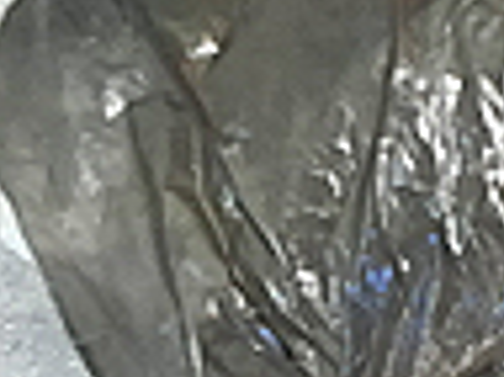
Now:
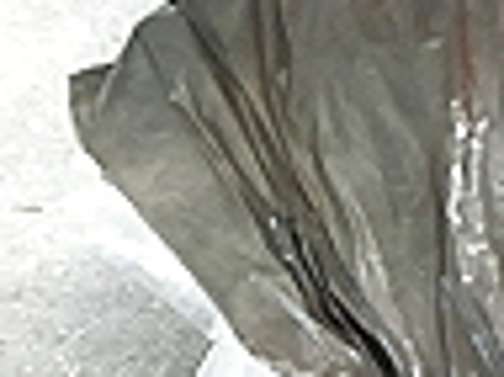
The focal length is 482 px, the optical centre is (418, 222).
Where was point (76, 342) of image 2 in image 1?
out of view
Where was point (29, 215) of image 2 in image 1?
out of view
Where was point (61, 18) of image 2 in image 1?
out of view
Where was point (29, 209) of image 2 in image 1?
out of view
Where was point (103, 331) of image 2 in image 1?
out of view
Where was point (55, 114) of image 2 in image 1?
out of view
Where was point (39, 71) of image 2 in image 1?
out of view
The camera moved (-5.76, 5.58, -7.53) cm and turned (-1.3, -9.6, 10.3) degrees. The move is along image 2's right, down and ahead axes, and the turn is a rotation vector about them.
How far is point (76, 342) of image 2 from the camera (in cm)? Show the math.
In image 1: out of view, so can't triangulate
Depth by eye ≈ 23.6 cm
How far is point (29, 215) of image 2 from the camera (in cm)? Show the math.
In image 1: out of view, so can't triangulate
Depth by eye ≈ 21.7 cm
